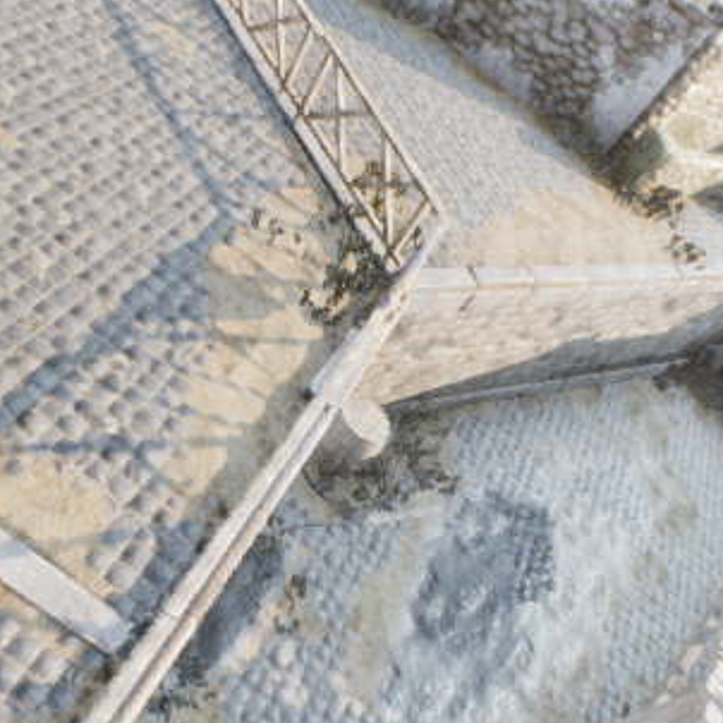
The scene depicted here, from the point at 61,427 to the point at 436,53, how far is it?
42.9ft

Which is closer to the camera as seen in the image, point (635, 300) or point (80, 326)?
point (80, 326)

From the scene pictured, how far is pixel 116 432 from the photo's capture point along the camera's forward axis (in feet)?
23.6

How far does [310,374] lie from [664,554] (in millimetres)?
10476

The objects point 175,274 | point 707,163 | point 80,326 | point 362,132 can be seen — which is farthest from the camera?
point 707,163

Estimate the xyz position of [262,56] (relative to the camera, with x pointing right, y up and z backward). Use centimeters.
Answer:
(-170, 477, -1335)

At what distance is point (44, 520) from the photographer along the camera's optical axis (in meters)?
6.20

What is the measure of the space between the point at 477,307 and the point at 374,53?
19.8 feet

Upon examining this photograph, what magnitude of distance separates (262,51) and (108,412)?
786 centimetres

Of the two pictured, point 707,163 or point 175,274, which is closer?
point 175,274

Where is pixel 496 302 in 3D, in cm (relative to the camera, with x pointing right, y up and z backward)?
(206, 80, -1274)

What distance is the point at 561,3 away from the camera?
55.5 ft

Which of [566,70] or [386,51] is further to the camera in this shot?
[566,70]

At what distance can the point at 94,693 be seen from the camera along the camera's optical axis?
545 cm

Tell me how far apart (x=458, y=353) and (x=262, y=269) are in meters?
4.96

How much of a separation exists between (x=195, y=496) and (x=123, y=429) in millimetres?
960

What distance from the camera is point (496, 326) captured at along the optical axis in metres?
13.7

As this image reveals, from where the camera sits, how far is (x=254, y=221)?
10.3m

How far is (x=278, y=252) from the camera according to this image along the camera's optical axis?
1032 cm

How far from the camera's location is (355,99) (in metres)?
14.2

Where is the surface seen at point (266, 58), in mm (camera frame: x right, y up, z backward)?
(-1577, 4599, -12992)

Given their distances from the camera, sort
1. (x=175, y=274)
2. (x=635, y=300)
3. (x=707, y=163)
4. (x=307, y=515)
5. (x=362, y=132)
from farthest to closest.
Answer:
1. (x=707, y=163)
2. (x=635, y=300)
3. (x=362, y=132)
4. (x=307, y=515)
5. (x=175, y=274)

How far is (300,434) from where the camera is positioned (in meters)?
6.72
